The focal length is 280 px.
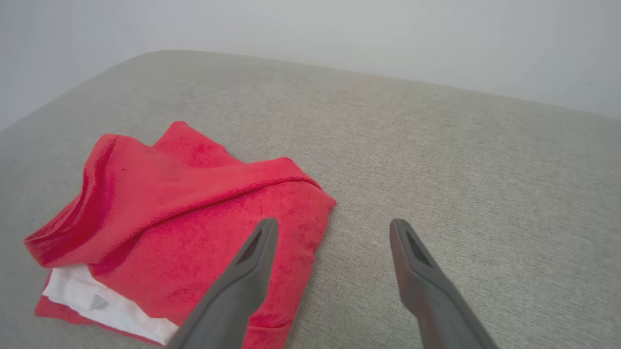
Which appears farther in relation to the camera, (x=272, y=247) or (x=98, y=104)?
(x=98, y=104)

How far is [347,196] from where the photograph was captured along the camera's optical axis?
238 millimetres

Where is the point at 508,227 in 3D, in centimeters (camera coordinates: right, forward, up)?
(14.6, 19.9, -3.9)

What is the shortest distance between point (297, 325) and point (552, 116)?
336 millimetres

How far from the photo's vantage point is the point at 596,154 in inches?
9.43

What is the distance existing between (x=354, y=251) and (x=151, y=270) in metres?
0.129

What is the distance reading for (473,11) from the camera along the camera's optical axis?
436mm

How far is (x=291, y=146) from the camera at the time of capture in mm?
292

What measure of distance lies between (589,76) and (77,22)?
48.10 inches

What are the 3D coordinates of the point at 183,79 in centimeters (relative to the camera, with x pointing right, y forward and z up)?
(-19.9, 46.5, 15.1)

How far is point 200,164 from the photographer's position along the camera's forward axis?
10.11 inches

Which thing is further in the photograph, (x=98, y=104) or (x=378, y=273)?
(x=98, y=104)

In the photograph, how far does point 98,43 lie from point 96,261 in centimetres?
98.4

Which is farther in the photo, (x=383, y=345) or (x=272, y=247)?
(x=383, y=345)

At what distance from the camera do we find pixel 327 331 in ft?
0.578

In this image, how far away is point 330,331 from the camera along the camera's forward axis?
0.576ft

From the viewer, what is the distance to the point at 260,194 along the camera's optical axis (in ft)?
0.609

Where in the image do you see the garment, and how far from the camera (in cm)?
[181,224], 18.1 cm
